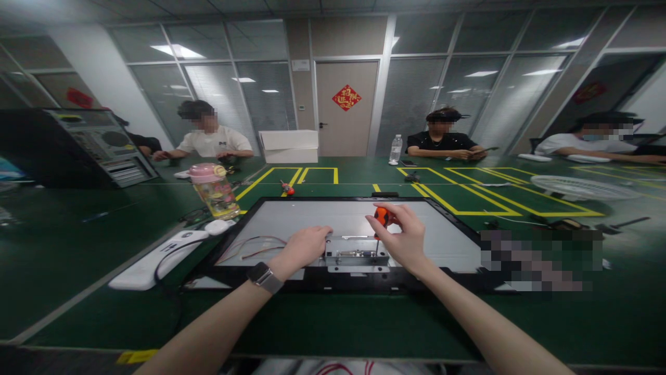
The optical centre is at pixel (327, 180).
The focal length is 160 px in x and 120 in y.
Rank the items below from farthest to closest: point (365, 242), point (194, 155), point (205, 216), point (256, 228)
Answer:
point (194, 155) > point (205, 216) > point (256, 228) > point (365, 242)

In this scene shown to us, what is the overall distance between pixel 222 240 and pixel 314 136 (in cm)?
89.4

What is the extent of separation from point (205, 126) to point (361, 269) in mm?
1826

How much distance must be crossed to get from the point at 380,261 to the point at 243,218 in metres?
0.395

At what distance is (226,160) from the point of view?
1.178 meters

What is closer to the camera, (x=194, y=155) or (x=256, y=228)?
(x=256, y=228)

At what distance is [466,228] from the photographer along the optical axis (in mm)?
417

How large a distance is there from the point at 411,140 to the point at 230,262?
1745mm

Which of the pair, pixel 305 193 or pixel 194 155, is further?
pixel 194 155

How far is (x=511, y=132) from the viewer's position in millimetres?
3398

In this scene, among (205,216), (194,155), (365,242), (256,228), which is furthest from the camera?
(194,155)

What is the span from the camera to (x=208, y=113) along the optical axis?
1.296 meters

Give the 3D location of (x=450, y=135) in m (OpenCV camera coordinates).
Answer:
(1.125, -0.554, 1.468)

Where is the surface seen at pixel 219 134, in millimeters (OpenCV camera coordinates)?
(-1008, -575, 1484)

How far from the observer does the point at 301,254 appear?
0.290 meters

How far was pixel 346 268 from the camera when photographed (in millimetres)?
302

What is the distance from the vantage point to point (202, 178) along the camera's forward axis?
0.405 m

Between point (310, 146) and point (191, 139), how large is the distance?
4.364ft

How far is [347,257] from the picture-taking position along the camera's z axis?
1.043ft

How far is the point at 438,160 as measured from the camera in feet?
3.825

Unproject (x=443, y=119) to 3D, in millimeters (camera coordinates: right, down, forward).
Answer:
(1001, -710, 1389)

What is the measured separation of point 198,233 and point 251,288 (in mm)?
269

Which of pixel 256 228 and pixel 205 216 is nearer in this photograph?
pixel 256 228
